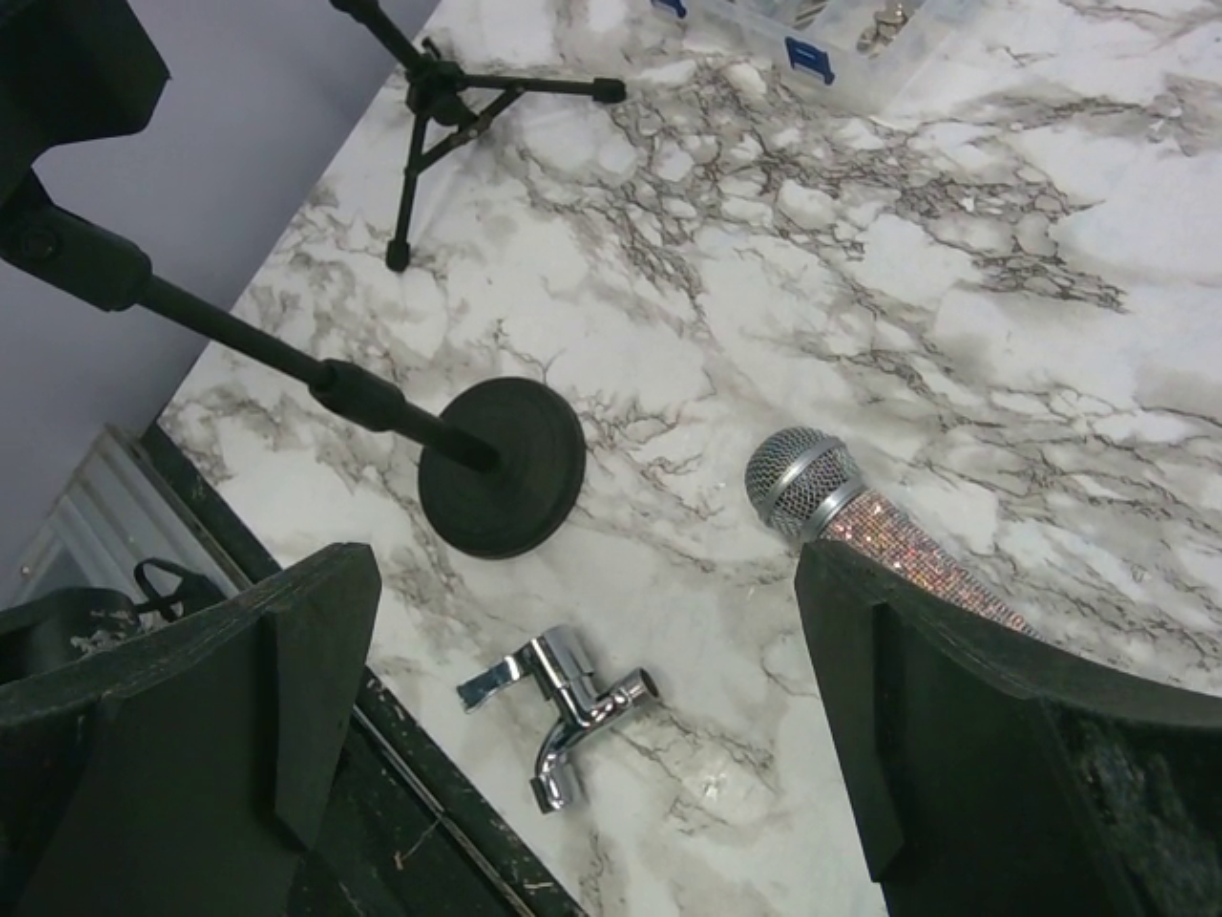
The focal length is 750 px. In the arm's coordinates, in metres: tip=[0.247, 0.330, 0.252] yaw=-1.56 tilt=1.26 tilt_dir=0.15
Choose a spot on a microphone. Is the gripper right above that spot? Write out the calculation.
Microphone: at (808, 491)
Spot straight below the gripper: (807, 662)
Error right in the picture: about 0.017 m
Error up in the picture: about 0.066 m
Picture right, in the arm's axes = (cos(yaw), sin(yaw)) = (cos(-1.56), sin(-1.56)) = (0.011, -1.000)
Picture up, in the arm's axes = (-sin(yaw), cos(yaw)) = (1.000, 0.011)
Move = error right * picture right + error up * picture up = 0.017 * (0.011, -1.000) + 0.066 * (1.000, 0.011) = (0.066, -0.016) m
Goal = tip + move = (0.247, 0.330) + (0.066, -0.016) = (0.313, 0.314) m
Distance to move = sqrt(0.066^2 + (-0.016)^2) = 0.068 m
Lined up (within 0.02 m)? 0.068 >= 0.02, so no
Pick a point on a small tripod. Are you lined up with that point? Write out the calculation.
Small tripod: at (434, 81)
Spot straight below the gripper: (807, 662)
Error right in the picture: about -0.182 m
Error up in the picture: about 0.361 m
Picture right, in the arm's axes = (cos(yaw), sin(yaw)) = (cos(-1.56), sin(-1.56)) = (0.011, -1.000)
Picture up, in the arm's axes = (-sin(yaw), cos(yaw)) = (1.000, 0.011)
Move = error right * picture right + error up * picture up = -0.182 * (0.011, -1.000) + 0.361 * (1.000, 0.011) = (0.359, 0.186) m
Goal = tip + move = (0.247, 0.330) + (0.359, 0.186) = (0.606, 0.516) m
Distance to move = sqrt(0.359^2 + 0.186^2) = 0.404 m
Lined up (within 0.02 m)? 0.404 >= 0.02, so no
